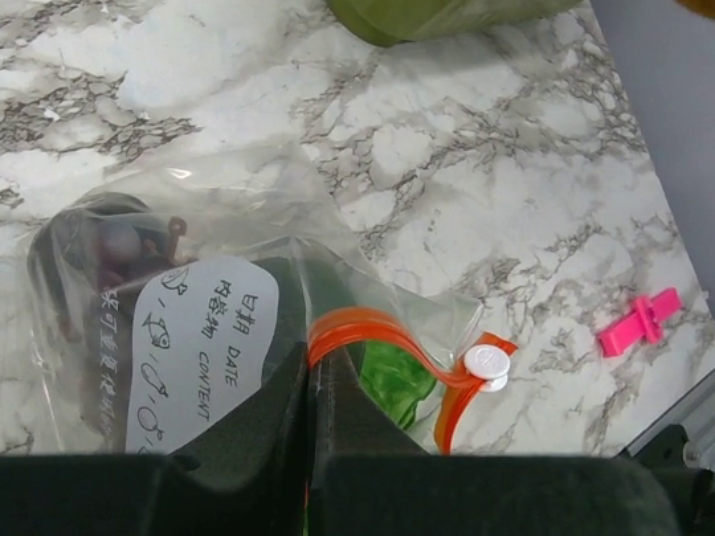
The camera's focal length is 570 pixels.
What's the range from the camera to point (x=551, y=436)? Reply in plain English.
Approximately 0.506 metres.

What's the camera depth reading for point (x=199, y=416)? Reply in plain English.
Roughly 0.174 metres.

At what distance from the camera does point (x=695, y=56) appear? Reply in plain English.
It's 0.677 metres away.

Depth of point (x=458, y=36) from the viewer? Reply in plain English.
It's roughly 0.562 metres from the lens.

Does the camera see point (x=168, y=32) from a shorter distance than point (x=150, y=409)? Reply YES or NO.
NO

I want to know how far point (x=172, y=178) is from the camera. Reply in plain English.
Its depth is about 0.371 metres.

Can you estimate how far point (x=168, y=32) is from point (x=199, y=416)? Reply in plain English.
approx 0.313 metres

